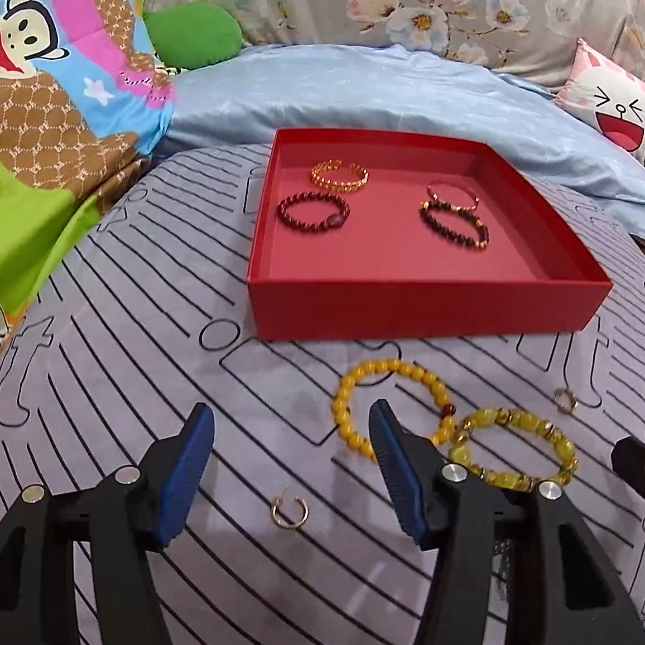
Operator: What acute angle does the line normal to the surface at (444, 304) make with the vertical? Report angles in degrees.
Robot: 89
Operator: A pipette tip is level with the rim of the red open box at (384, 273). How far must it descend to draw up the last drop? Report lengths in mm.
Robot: 49
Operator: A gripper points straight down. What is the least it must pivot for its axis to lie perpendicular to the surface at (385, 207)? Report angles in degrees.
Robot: 0
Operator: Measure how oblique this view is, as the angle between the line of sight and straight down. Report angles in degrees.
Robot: 39
